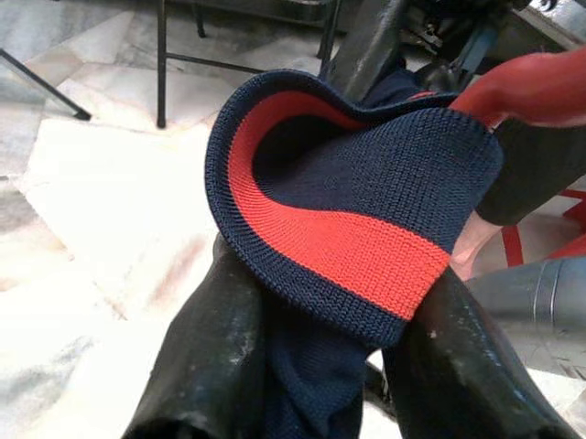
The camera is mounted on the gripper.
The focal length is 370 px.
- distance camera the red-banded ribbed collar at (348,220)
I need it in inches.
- approximately 2.6in
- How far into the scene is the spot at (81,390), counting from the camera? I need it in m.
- approximately 0.644m
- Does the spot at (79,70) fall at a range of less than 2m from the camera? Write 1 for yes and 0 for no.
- 1
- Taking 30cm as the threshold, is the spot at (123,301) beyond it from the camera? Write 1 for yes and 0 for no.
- 1
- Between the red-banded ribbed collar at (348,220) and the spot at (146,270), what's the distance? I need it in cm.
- approximately 77.8cm
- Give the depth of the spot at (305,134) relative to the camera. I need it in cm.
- approximately 8.7cm
